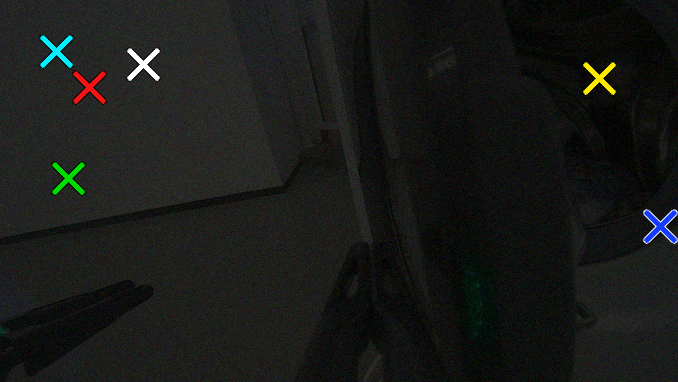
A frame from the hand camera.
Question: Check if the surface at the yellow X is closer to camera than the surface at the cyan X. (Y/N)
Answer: Y

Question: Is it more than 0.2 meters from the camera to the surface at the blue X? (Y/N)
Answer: Y

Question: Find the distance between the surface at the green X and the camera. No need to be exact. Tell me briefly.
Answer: Somewhere near 1.7 meters.

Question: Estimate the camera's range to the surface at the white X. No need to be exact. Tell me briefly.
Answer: 1.4 meters, roughly.

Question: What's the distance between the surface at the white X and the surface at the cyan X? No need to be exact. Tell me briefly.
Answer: roughly 0.4 meters

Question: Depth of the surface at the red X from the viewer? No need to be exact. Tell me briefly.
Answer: That's 1.5 meters.

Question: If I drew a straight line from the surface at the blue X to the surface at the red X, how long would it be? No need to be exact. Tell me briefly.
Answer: About 1.9 meters, straight-line.

